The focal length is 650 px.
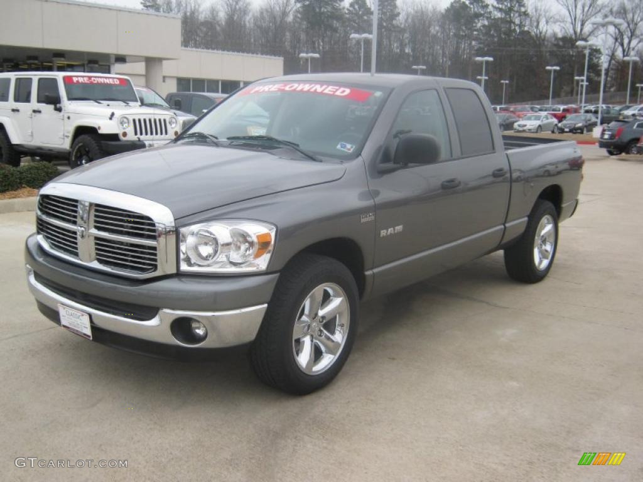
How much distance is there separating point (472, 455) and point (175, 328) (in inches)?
61.9

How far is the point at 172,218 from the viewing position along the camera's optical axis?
319cm

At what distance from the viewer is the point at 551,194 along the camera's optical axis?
645cm

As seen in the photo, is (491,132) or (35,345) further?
(491,132)

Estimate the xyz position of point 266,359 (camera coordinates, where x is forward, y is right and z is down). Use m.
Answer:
(3.44, -0.29, 0.62)

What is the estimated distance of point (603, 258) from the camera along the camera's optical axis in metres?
7.30

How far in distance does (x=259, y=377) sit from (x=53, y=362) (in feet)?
4.66

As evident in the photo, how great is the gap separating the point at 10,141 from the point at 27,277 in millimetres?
9484

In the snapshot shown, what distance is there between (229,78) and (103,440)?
39.2 m

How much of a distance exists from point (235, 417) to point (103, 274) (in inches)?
40.4

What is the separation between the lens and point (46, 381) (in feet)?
12.5

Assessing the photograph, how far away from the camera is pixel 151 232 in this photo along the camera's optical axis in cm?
322

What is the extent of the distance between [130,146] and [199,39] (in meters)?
72.3

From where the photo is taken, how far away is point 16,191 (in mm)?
9391

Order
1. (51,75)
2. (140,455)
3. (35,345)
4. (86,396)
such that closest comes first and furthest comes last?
(140,455) → (86,396) → (35,345) → (51,75)

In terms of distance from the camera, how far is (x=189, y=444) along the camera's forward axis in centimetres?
319

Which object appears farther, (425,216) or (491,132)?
(491,132)

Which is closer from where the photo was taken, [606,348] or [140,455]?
[140,455]

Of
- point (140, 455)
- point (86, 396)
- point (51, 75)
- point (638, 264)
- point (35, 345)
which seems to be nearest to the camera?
point (140, 455)

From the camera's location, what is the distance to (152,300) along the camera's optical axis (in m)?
3.18

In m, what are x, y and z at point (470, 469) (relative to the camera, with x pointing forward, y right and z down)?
(3.04, 0.69, 1.06)

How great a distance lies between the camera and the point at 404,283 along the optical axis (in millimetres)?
4449

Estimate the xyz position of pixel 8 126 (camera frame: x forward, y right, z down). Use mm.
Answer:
(12148, -5827, -2133)
